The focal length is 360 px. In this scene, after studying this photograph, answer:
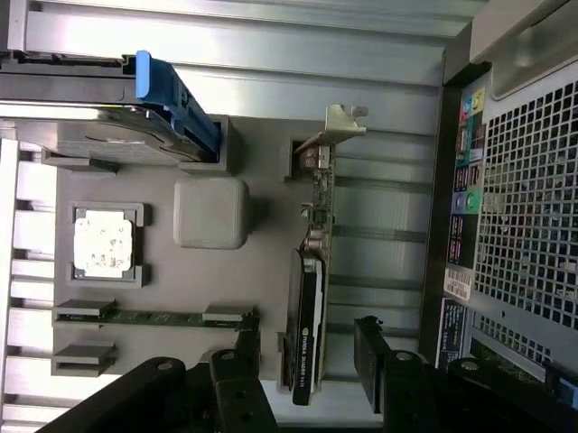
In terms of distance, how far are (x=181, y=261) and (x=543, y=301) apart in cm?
23.6

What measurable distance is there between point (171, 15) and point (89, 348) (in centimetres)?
27.0

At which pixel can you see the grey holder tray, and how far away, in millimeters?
(271, 253), 283 millimeters

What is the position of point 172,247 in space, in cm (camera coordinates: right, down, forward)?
(-9.2, 2.1, 28.1)

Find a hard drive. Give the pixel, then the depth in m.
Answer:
(108,131), 0.153 m

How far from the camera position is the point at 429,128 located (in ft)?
0.933

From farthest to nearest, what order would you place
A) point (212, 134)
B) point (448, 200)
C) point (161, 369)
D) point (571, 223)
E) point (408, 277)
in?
point (408, 277)
point (448, 200)
point (212, 134)
point (571, 223)
point (161, 369)

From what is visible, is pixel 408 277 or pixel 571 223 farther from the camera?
pixel 408 277

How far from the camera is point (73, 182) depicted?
27.7 centimetres

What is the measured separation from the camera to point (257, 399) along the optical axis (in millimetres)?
81

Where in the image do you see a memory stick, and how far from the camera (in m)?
[153,317], 0.268 m

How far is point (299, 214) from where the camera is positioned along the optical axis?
0.927ft

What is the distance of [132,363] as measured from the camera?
28.2 centimetres

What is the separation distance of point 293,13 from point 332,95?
72mm

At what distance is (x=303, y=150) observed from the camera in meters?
0.229

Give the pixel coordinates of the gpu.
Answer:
[310,298]

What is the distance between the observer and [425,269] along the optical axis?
0.274 metres

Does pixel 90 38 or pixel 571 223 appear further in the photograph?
pixel 90 38

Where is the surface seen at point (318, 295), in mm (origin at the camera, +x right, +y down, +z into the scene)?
(17, 43, 206)

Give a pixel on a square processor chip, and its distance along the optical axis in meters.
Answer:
(102, 244), 0.264 meters

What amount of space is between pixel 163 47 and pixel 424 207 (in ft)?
0.808

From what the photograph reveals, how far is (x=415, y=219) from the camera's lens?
287 mm
